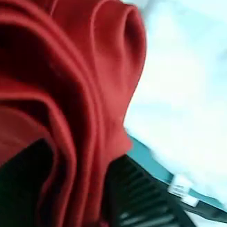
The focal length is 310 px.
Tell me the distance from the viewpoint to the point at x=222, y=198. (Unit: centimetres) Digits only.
25.3
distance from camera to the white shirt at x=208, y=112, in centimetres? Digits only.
26.2
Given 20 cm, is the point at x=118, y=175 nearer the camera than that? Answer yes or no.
yes
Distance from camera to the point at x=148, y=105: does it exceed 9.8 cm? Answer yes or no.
yes
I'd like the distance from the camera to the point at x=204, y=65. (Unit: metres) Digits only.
0.270
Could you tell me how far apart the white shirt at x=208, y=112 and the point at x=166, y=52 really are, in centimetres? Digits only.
5.9
